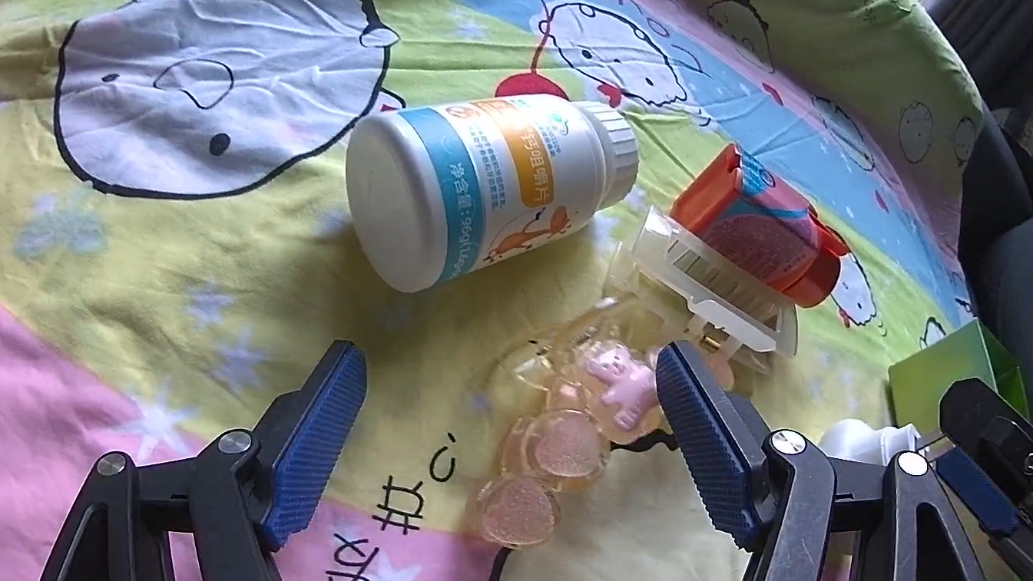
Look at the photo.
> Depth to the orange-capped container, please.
17.2 centimeters
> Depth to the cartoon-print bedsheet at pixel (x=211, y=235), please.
12.7 centimeters
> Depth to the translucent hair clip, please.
10.5 centimeters
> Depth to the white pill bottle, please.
12.2 centimeters
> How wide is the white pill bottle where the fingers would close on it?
4.7 centimeters
